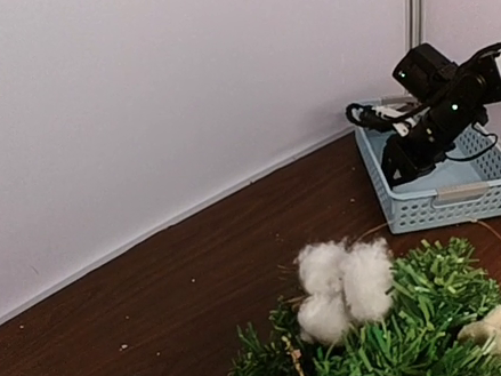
**From the viewpoint of someone looking back toward the camera, is the white cotton tuft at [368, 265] on their right or left?**
left

**Would cropping away the right half of the photo leave the white cotton tuft in it?**
no

